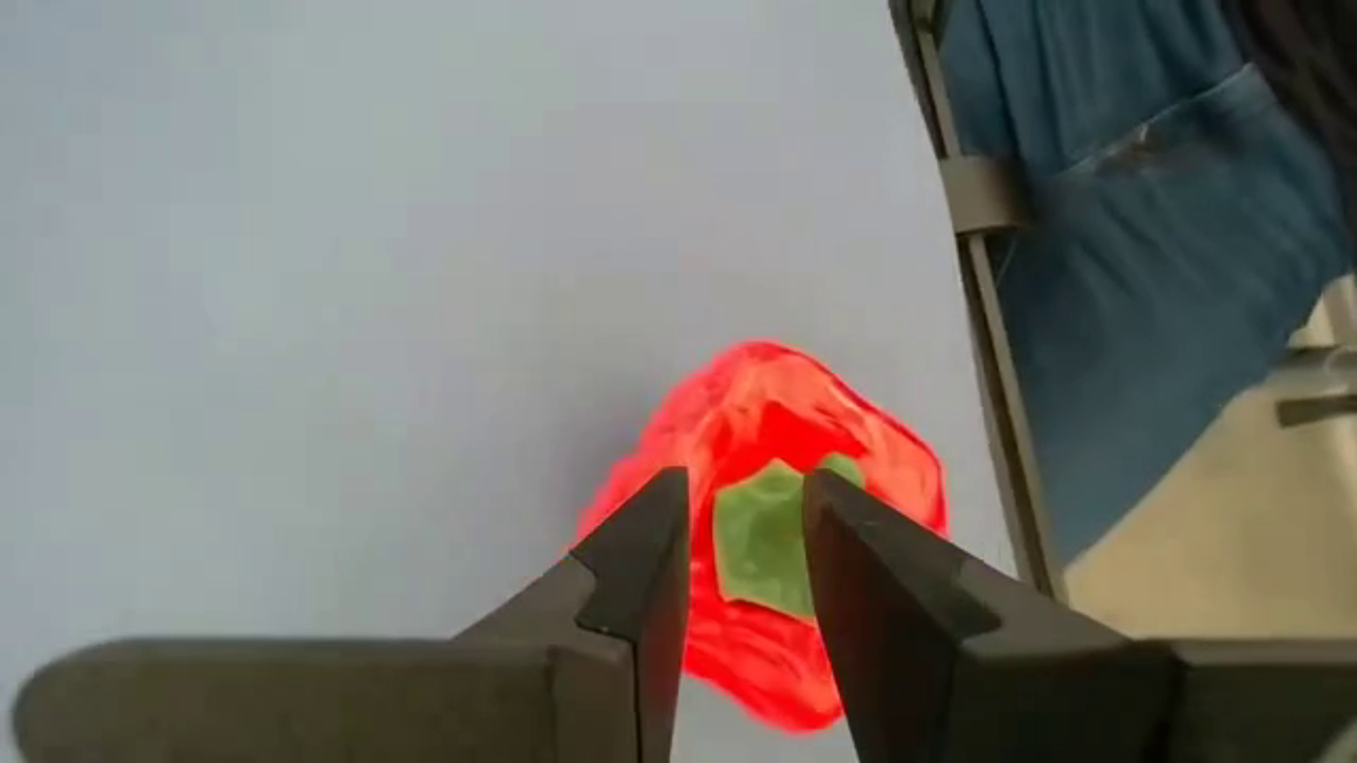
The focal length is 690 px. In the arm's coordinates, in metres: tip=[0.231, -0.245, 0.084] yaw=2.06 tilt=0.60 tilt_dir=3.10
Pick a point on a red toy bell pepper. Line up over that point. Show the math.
Red toy bell pepper: at (774, 528)
Spot straight below the gripper: (715, 507)
Offset right in the picture ≈ 0.010 m
Offset up in the picture ≈ -0.004 m
Picture right, in the arm's axes = (cos(yaw), sin(yaw)) = (cos(2.06), sin(2.06)) = (-0.470, 0.883)
Picture up, in the arm's axes = (-sin(yaw), cos(yaw)) = (-0.883, -0.470)
Move = offset right × picture right + offset up × picture up = 0.010 × (-0.470, 0.883) + (-0.004) × (-0.883, -0.470) = (-0.001, 0.011) m
New position = tip + move = (0.231, -0.245) + (-0.001, 0.011) = (0.230, -0.234) m
Length of the move = √((-0.001)² + 0.011²) = 0.011 m
Lined up to begin with (within 0.02 m)? 0.011 < 0.02, so yes
